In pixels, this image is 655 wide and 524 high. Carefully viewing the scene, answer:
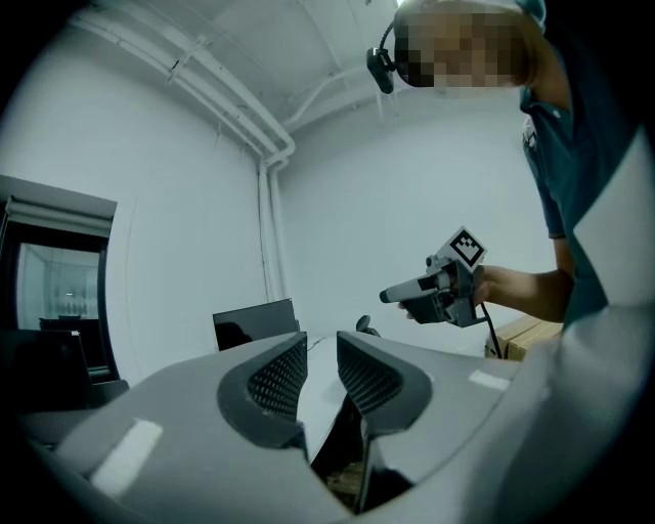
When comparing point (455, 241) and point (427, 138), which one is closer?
point (455, 241)

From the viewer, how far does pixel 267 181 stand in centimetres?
165.1

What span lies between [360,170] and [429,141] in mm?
872

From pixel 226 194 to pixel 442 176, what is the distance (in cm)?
199.1

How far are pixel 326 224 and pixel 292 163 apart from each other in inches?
41.20

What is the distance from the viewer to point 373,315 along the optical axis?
1.334 meters

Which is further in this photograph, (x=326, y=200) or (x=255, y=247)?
(x=326, y=200)

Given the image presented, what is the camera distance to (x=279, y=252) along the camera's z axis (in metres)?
1.487

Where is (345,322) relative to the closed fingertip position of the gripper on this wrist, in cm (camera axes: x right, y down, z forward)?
(17.0, 55.1, 130.0)

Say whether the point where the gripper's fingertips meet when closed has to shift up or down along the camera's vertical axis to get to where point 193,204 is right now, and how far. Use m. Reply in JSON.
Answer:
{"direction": "up", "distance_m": 0.419}

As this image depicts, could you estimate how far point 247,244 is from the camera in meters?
1.201

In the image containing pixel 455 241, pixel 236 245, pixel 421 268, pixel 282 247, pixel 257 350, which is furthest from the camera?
pixel 282 247

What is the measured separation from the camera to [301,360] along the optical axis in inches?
3.84

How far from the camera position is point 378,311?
4.344ft

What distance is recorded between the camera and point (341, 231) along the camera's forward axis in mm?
1498

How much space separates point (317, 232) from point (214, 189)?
1.010 meters

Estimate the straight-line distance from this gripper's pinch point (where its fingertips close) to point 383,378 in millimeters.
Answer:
49

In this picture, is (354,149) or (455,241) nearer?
(455,241)

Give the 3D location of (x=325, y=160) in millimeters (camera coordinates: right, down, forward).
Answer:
(-10, -1187, 1643)

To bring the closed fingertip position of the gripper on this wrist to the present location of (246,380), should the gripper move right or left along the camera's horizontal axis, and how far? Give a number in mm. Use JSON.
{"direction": "left", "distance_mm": 42}

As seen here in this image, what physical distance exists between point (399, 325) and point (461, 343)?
606mm

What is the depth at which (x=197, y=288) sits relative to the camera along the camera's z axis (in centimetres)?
73.4

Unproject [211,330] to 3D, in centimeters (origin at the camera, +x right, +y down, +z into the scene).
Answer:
(-68.5, 41.7, 74.4)

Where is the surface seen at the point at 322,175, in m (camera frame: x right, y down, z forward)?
(-0.044, -0.967, 1.632)

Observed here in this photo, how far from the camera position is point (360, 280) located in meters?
1.402

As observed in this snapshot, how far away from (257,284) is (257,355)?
126.5 cm

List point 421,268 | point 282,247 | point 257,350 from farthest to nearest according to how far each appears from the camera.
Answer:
point 282,247 → point 421,268 → point 257,350
